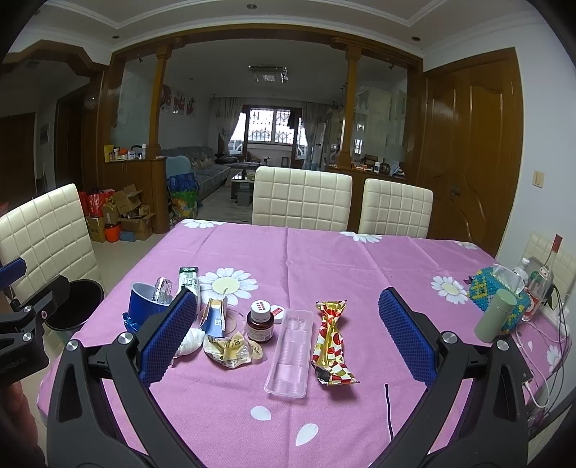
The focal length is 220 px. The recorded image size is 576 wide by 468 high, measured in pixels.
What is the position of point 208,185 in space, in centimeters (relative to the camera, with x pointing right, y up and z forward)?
(-136.8, 79.3, 361.6)

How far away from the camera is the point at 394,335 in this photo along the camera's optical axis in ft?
0.291

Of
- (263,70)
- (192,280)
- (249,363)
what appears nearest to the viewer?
(249,363)

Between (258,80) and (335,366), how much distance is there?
4773mm

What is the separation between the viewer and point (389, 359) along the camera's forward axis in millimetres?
303

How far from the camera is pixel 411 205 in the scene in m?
0.922

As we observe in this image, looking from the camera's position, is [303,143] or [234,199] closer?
[234,199]

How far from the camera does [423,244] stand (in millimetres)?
782

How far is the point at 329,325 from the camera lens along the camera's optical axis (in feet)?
1.147

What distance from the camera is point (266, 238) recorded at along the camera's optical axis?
697 millimetres

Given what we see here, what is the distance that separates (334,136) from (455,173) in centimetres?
364.5

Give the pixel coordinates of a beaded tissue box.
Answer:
(482,288)

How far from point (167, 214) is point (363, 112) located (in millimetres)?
2667

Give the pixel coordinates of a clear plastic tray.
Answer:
[290,349]

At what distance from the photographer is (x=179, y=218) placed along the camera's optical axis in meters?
2.604

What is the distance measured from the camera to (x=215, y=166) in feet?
15.946

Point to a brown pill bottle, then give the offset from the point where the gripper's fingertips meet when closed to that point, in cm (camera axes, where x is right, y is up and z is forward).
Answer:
[259,324], offset (-4.3, -10.5, 18.6)

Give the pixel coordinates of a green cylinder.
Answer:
(495, 320)

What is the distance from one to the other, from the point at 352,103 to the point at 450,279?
1.935m

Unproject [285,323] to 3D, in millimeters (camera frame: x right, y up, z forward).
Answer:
(-4, -166, 378)

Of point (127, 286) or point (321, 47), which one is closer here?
point (127, 286)
